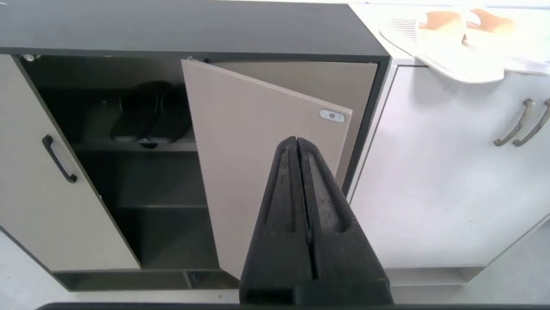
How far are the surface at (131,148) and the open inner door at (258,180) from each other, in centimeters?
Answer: 43.5 centimetres.
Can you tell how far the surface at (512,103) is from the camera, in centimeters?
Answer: 35.5 centimetres.
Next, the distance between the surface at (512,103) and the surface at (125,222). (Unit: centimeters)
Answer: 78.7 centimetres.
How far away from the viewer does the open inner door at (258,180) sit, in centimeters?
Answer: 35.4 centimetres.
